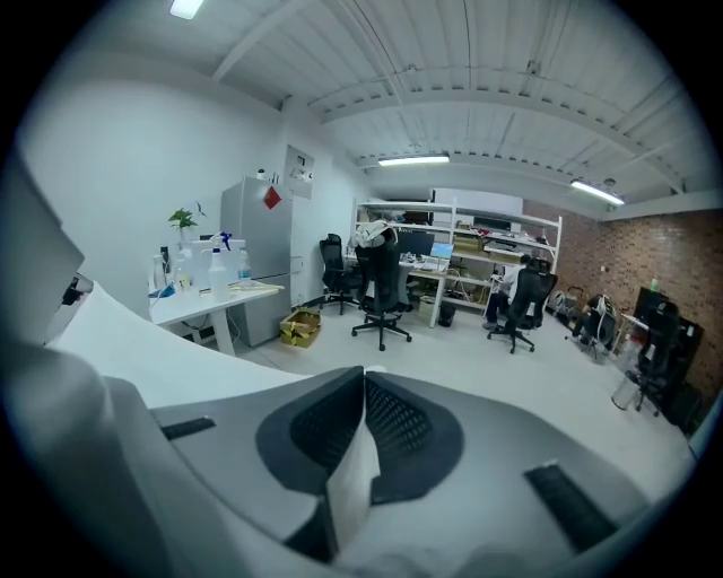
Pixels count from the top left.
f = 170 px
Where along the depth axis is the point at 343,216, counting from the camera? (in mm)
Around 3216 mm
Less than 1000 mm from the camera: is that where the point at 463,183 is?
No
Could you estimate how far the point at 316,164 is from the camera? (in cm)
Around 198.7 cm
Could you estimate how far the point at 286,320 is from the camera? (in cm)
Around 161.7 cm
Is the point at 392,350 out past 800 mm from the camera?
Yes
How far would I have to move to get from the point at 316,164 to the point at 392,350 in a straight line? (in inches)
Around 100.5 in
